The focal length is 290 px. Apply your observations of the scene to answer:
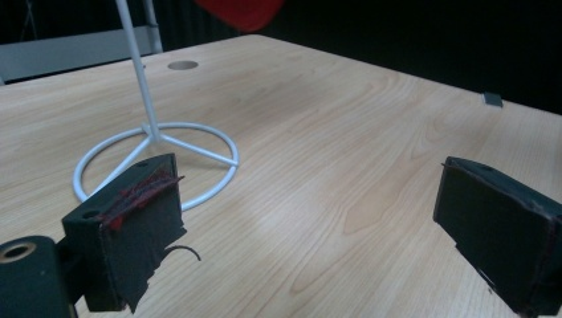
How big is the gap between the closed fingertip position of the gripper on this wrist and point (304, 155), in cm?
16.7

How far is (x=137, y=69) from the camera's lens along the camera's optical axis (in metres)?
0.203

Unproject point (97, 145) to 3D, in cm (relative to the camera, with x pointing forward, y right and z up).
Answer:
(27.1, -17.4, 1.4)

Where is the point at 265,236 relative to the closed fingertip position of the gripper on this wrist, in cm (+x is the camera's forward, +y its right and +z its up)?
(8.6, -2.0, -4.6)

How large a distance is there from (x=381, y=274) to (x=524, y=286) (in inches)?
4.77

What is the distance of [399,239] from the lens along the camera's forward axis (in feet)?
0.662

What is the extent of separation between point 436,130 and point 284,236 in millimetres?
239

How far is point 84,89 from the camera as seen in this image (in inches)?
15.32

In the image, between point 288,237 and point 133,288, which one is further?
point 288,237

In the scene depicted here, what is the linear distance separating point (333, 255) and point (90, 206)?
0.157 metres

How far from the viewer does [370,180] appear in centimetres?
25.3

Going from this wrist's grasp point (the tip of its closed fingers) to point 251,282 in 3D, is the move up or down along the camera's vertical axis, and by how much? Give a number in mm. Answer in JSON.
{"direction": "down", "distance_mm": 66}

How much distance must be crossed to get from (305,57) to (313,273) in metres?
0.452

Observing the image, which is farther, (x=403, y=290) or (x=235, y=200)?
(x=235, y=200)

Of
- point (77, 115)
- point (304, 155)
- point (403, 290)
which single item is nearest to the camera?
point (403, 290)

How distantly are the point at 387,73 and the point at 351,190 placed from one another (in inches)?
12.76

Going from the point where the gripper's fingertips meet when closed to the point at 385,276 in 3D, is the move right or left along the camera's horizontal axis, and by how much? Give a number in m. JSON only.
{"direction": "right", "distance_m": 0.055}

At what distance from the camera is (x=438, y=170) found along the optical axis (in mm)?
270

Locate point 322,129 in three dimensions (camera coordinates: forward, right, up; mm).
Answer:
(325, 47, 34)

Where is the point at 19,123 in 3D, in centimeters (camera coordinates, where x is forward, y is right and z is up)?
(30.9, -28.3, 3.9)

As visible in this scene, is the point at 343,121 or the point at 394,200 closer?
the point at 394,200

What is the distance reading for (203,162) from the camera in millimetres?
266

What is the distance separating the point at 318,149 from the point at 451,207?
0.205 meters

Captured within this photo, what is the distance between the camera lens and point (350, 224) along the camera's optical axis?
21.1cm

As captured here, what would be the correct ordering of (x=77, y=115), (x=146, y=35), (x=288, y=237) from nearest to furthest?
(x=288, y=237) < (x=77, y=115) < (x=146, y=35)

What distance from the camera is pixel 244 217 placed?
0.213 metres

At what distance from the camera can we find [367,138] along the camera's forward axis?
12.29 inches
